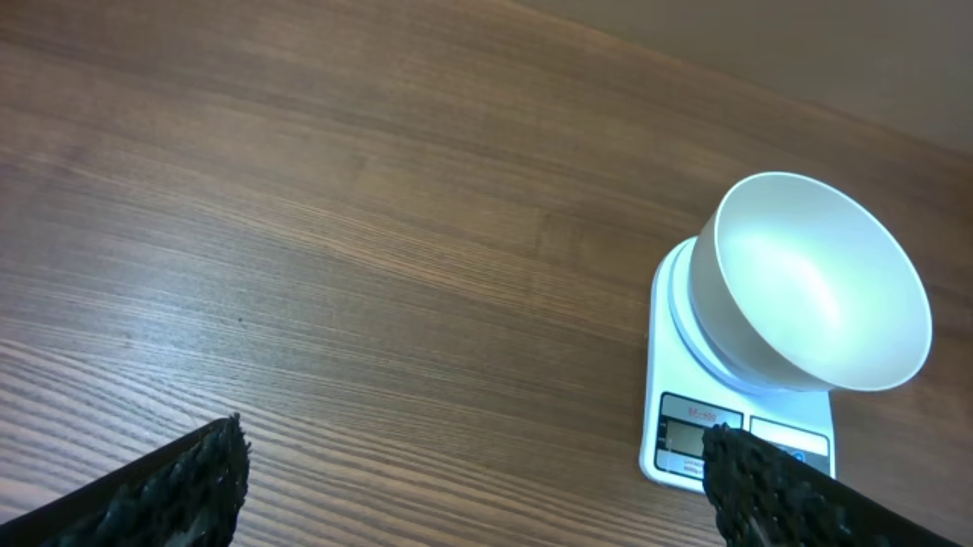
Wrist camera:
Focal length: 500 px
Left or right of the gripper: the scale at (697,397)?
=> right
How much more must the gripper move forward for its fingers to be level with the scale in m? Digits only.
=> 0.216
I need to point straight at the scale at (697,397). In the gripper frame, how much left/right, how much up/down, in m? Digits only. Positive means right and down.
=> (0.154, 0.169)
